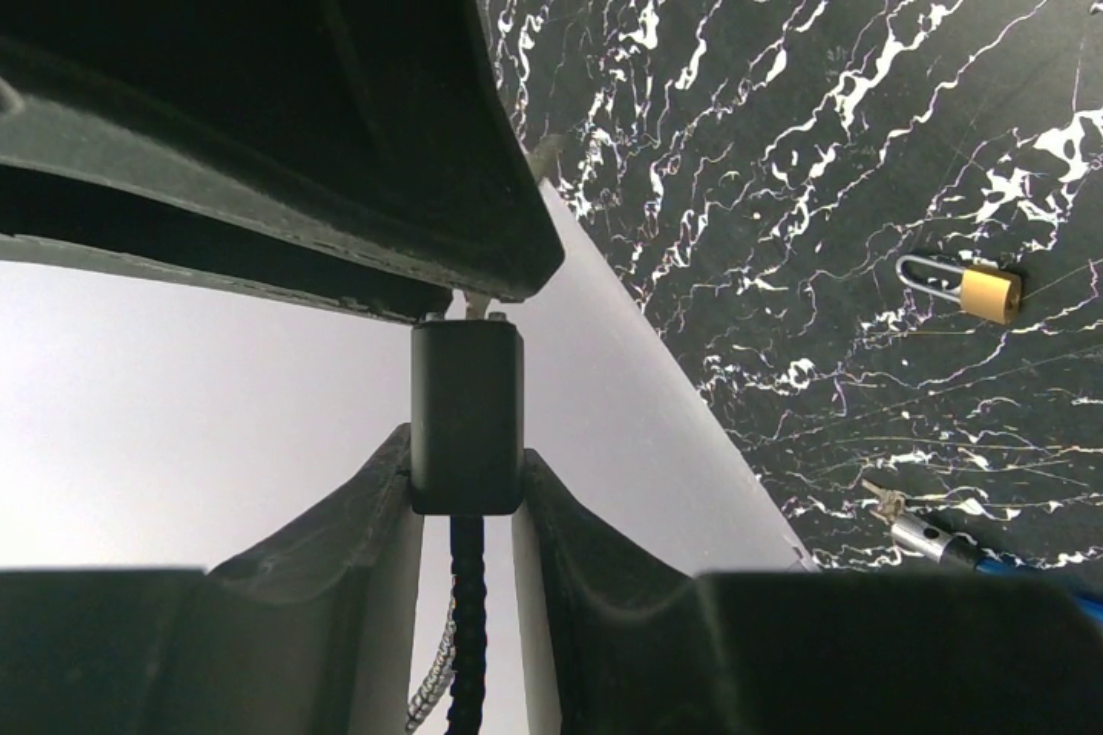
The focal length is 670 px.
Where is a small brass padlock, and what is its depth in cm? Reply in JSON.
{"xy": [987, 294], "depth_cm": 37.8}
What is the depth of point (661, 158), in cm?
59.9
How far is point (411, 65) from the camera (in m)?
0.08
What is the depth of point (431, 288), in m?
0.12
